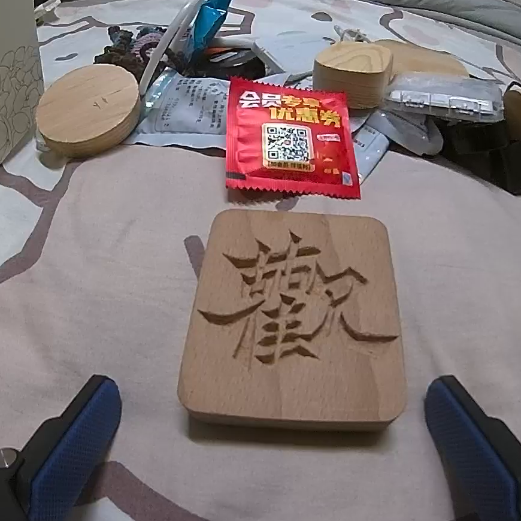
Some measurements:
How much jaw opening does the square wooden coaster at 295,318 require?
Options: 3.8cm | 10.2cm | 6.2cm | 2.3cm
6.2cm
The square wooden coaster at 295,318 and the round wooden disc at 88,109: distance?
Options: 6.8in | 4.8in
6.8in
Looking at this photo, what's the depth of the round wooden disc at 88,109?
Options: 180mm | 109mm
180mm
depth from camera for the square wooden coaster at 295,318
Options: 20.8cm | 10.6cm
10.6cm
